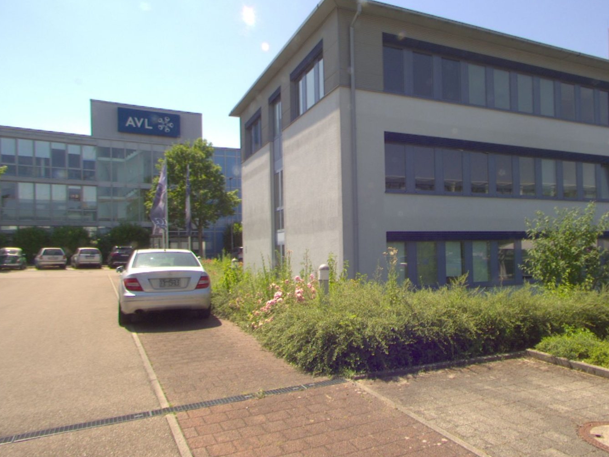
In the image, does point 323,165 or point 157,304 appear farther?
point 323,165

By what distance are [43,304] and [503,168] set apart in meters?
15.9

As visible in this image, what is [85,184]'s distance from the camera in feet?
139

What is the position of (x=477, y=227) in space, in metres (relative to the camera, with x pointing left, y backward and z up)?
(-6.35, -15.93, 0.04)

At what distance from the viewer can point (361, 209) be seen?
14.2 m

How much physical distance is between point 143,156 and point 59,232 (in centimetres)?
1163

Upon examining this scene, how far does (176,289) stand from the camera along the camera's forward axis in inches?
336

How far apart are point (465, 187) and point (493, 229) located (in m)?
1.87

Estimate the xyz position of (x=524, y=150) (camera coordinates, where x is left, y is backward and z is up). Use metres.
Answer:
(-8.67, -17.01, 2.95)

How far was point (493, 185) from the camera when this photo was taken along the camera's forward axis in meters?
16.5

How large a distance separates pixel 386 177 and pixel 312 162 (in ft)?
9.77

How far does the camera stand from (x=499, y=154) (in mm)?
16776

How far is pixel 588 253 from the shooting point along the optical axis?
9.39m

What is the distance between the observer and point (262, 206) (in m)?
22.6

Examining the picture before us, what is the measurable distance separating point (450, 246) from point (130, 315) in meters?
11.1

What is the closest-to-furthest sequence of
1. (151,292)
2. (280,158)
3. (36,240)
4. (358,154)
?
1. (151,292)
2. (358,154)
3. (280,158)
4. (36,240)

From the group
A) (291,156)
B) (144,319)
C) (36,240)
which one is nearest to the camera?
(144,319)

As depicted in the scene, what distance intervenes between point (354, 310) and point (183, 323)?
438 centimetres

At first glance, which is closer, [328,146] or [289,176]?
[328,146]

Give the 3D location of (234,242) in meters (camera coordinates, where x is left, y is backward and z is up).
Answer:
(6.75, -43.88, -1.28)

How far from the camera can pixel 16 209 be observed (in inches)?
1569

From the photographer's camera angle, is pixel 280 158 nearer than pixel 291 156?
No

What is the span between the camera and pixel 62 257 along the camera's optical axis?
106ft
